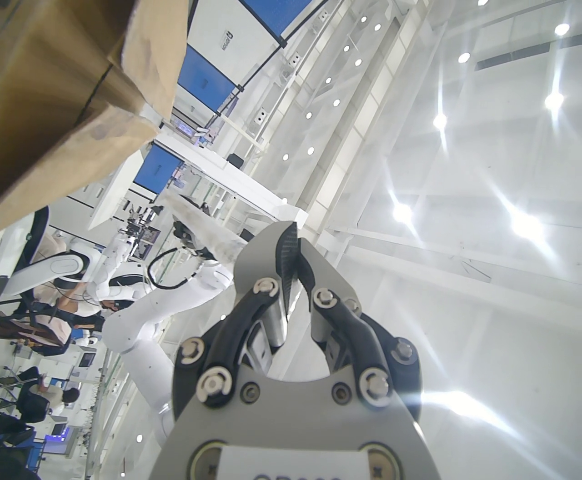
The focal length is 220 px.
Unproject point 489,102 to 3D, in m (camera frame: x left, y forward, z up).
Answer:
(-3.993, 4.168, 2.884)

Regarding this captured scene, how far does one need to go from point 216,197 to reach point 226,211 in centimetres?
61.3

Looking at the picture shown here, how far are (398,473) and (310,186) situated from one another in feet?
23.627

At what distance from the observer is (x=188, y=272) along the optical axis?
469mm

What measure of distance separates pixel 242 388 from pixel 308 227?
690.0 centimetres

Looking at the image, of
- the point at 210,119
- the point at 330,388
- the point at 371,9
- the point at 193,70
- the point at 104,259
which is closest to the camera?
the point at 330,388

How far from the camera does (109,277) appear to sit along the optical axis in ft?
4.538

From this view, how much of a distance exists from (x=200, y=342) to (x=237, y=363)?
0.016 meters

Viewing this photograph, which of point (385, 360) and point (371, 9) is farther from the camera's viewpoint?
point (371, 9)

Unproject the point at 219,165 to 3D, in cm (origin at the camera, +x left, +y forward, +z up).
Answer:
(224.7, 623.5, 216.4)

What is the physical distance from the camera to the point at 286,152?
7.468 m

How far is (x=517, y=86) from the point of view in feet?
12.377

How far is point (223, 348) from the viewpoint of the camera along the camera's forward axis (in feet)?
0.231

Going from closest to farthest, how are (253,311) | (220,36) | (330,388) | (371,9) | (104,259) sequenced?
(330,388) → (253,311) → (104,259) → (220,36) → (371,9)

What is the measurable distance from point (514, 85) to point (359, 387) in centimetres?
653.3

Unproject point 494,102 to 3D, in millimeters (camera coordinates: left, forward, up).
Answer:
(-4046, 4093, 2848)

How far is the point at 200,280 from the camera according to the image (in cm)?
48.0

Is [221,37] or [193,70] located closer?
[221,37]

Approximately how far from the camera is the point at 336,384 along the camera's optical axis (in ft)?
0.206

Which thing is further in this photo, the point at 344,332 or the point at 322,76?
the point at 322,76

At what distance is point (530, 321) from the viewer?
3233mm

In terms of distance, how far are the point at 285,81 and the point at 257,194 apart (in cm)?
335.0

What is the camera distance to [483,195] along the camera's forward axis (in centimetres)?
403.2
